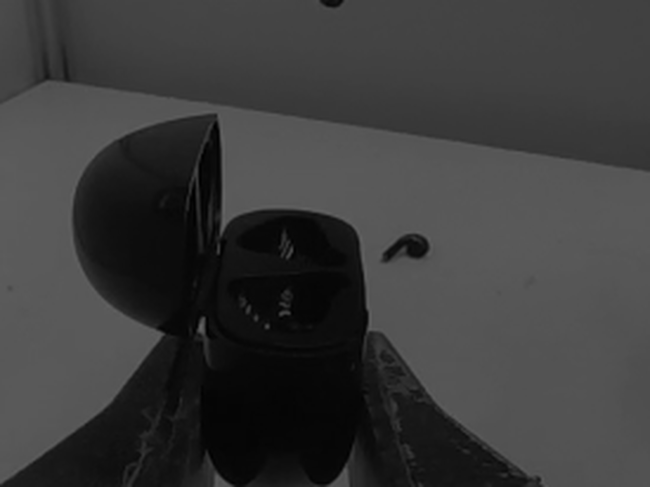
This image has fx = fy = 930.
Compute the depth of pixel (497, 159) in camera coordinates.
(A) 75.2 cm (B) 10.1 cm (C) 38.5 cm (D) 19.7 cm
(A) 75.2 cm
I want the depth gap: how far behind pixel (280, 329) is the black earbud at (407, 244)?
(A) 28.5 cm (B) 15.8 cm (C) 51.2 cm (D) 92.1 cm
(C) 51.2 cm
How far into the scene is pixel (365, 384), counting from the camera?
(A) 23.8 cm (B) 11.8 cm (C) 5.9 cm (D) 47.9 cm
(B) 11.8 cm
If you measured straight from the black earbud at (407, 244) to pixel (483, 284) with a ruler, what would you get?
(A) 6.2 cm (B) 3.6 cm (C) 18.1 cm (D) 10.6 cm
(A) 6.2 cm
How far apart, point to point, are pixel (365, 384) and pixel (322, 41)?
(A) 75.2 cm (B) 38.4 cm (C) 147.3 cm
(A) 75.2 cm
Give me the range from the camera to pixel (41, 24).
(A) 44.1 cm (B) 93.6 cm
(B) 93.6 cm
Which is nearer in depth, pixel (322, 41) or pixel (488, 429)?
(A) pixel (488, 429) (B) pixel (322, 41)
(A) pixel (488, 429)
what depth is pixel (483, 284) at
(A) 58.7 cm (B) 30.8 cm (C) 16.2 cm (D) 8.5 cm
(A) 58.7 cm
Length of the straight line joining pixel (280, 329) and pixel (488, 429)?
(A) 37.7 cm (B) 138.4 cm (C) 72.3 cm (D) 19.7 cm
(A) 37.7 cm
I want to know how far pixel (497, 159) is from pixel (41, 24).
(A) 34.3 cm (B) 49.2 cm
(B) 49.2 cm
